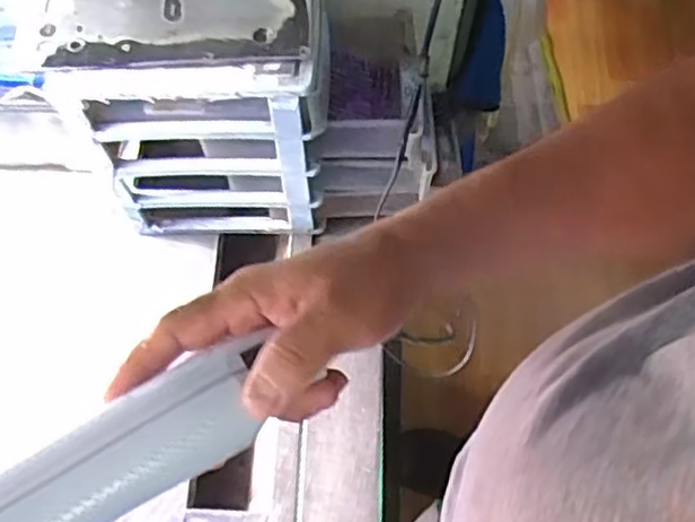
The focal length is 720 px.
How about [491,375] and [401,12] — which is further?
[491,375]

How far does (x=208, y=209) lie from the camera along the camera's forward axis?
0.78 metres

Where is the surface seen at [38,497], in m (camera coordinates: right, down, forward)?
(-0.121, 0.092, 0.288)

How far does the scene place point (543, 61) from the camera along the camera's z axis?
5.758 feet

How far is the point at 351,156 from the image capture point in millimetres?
689

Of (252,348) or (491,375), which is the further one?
(491,375)

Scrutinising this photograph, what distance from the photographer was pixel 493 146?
5.861ft

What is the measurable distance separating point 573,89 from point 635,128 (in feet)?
5.41

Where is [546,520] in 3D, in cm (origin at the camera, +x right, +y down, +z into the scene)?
(8.8, 11.4, 32.5)

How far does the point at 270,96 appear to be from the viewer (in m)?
0.58

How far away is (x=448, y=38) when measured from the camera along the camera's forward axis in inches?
30.20

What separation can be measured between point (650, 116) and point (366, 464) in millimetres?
474

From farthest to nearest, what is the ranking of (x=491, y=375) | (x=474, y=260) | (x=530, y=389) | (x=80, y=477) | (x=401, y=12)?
(x=491, y=375) → (x=401, y=12) → (x=530, y=389) → (x=474, y=260) → (x=80, y=477)

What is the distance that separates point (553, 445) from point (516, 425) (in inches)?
1.46

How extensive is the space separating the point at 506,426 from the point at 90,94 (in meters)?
0.42

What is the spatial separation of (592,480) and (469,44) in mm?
625

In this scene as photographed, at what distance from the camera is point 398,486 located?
52.79 inches

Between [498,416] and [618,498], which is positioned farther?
[498,416]

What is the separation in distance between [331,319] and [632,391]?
0.472 ft

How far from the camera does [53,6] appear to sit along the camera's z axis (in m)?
0.62

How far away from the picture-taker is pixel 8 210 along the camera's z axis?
86.5 cm

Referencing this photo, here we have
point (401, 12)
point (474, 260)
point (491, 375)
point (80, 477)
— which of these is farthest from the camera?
point (491, 375)

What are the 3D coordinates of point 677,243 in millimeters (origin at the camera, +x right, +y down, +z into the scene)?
(170, -9, 372)
